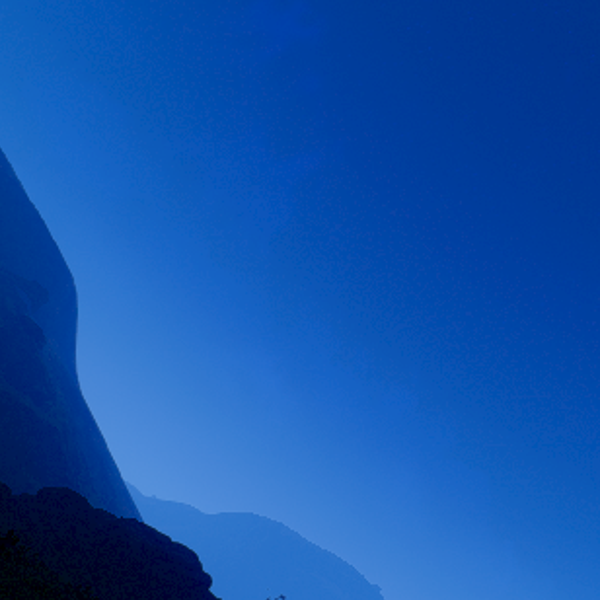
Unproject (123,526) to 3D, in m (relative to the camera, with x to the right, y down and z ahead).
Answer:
(-10.08, 13.72, 38.61)

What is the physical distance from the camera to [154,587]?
35977 mm

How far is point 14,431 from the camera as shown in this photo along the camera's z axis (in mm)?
69563

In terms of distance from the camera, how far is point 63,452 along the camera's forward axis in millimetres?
76746

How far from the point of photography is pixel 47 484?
7063cm

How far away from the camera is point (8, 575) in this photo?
41.9 ft

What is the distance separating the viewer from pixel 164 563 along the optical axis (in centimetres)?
3779

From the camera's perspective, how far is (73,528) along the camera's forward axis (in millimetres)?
37899

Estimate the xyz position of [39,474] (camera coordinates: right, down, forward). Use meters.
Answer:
(-26.53, 18.83, 70.30)

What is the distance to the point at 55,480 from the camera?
72.0 m

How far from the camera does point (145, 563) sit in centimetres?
3632
